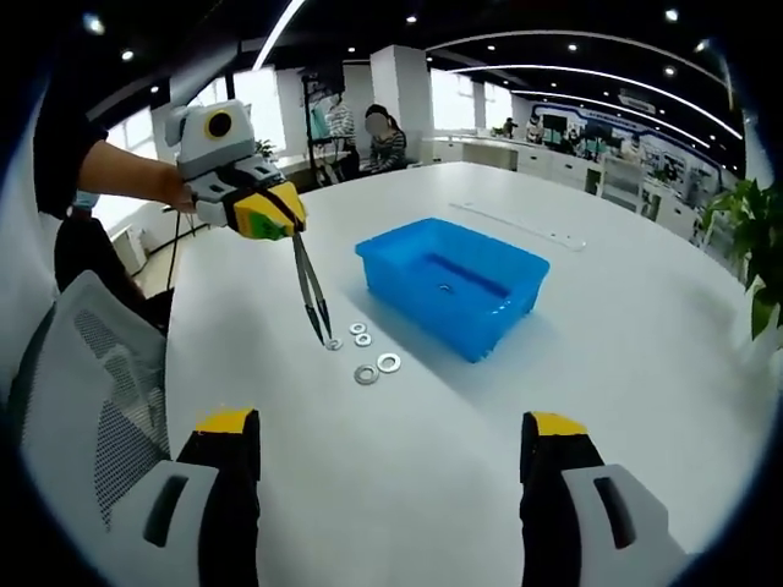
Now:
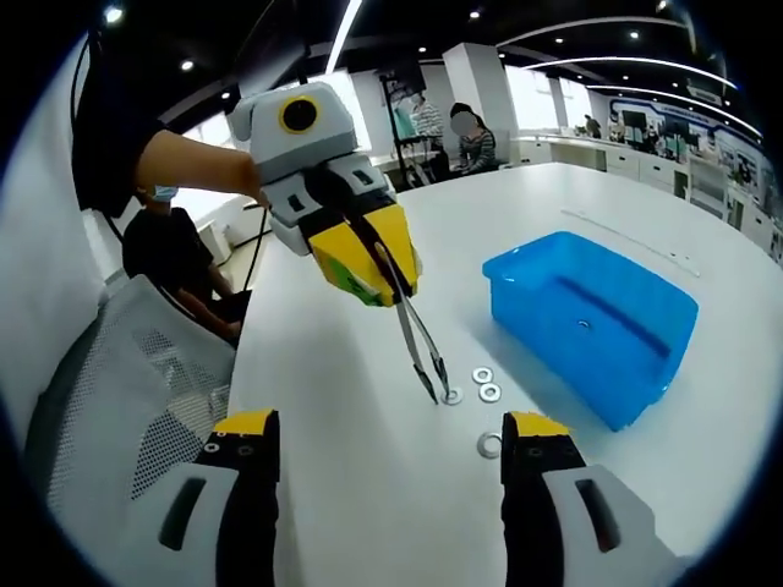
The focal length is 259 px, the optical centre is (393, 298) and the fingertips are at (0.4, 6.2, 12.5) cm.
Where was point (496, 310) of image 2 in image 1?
[369, 281]
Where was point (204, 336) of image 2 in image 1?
[140, 325]
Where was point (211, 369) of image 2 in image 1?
[147, 355]
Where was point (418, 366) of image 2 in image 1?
[309, 305]
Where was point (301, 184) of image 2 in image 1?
[216, 178]
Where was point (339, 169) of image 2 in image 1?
[243, 167]
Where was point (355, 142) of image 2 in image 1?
[256, 147]
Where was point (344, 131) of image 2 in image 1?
[248, 138]
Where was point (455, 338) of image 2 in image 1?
[338, 302]
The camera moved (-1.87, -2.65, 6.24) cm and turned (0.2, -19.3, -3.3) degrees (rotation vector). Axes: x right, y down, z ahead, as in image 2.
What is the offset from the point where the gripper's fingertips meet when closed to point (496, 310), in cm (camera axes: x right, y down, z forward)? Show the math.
Match in image 1: (369, 281)
Lens distortion: too large to triangulate
Depth by eye ≈ 20.7 cm
Right of the camera ≈ 8.7 cm
Down from the camera ≈ 1.0 cm
From the fingertips = (right, down, depth) - fingertips = (8.7, 1.0, 20.7) - (0.4, 6.2, 12.5) = (8.3, -5.2, 8.2) cm
Between the fingers? no
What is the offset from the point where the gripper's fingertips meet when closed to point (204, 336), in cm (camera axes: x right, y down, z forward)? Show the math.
Match in image 1: (140, 325)
Lens distortion: too large to triangulate
Depth by eye ≈ 23.1 cm
Right of the camera ≈ -21.0 cm
Down from the camera ≈ 4.3 cm
From the fingertips = (right, down, depth) - fingertips = (-21.0, 4.3, 23.1) - (0.4, 6.2, 12.5) = (-21.4, -1.9, 10.6) cm
Between the fingers? no
